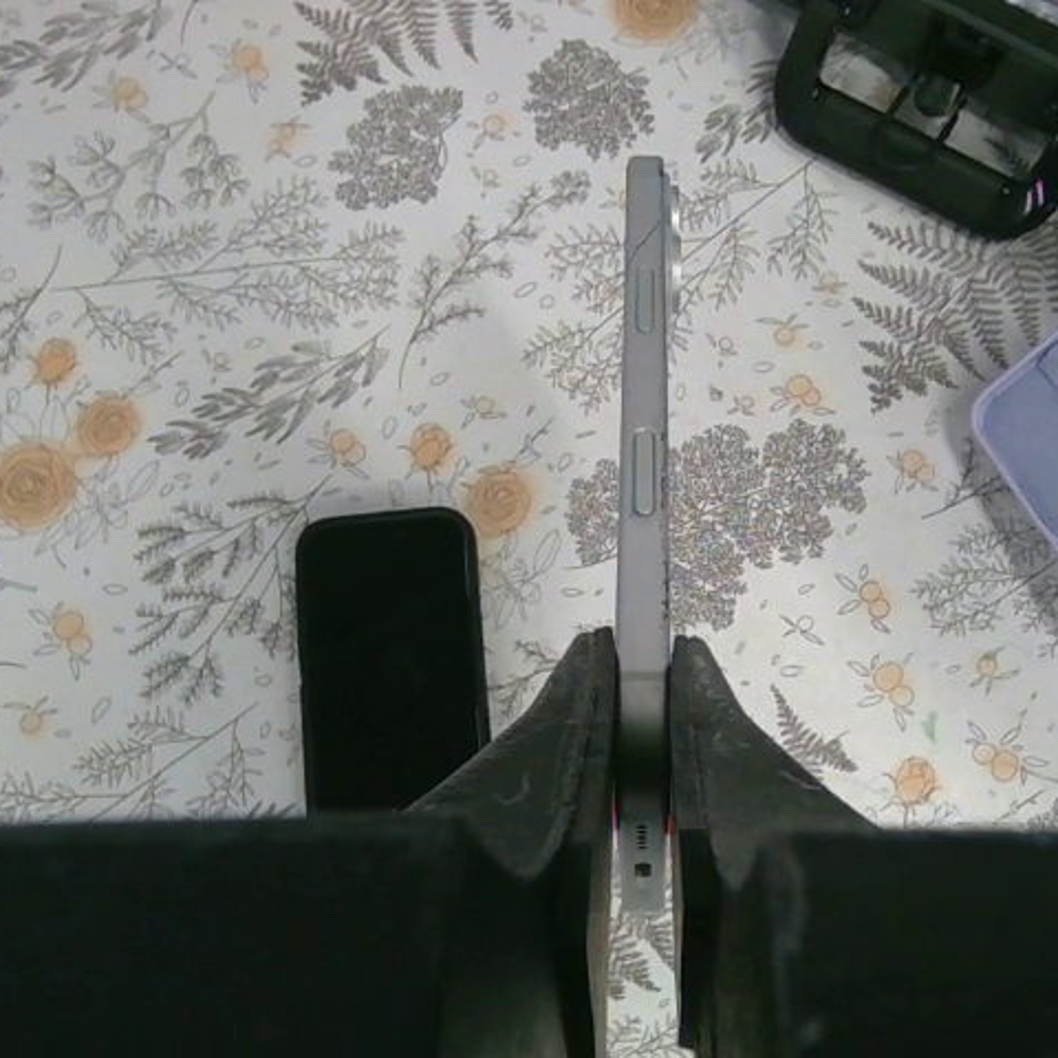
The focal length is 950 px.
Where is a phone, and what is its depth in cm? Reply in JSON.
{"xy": [386, 583], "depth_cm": 39.3}
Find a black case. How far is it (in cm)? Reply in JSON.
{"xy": [1050, 82], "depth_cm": 39.7}
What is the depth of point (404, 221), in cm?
42.9
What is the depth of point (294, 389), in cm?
41.6
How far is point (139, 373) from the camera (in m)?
0.416
